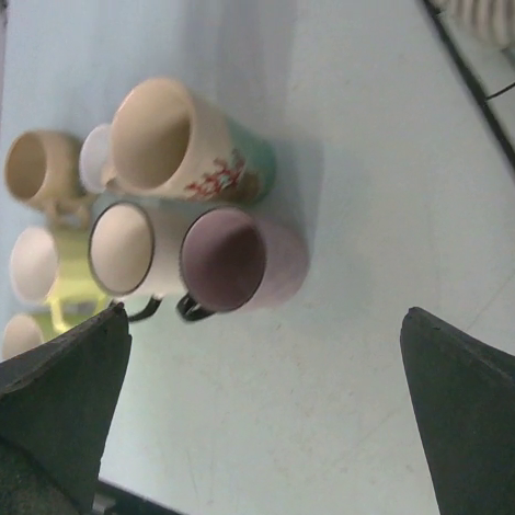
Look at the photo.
tool tip to the pale yellow-green cup at x=54, y=282, distance please
[mm] Just the number.
Answer: 382
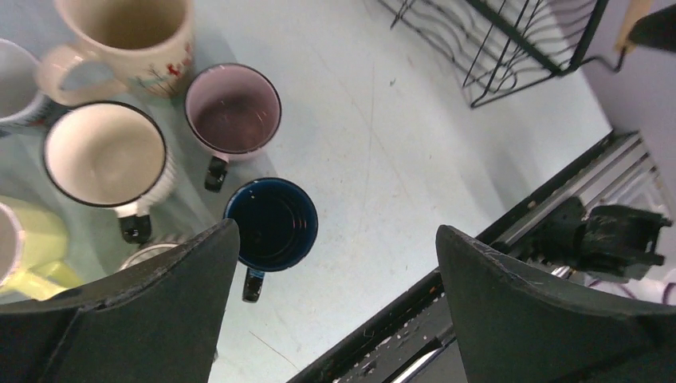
tool tip to the small white cup at x=20, y=60, distance please
[mm] Just the number.
Answer: 322
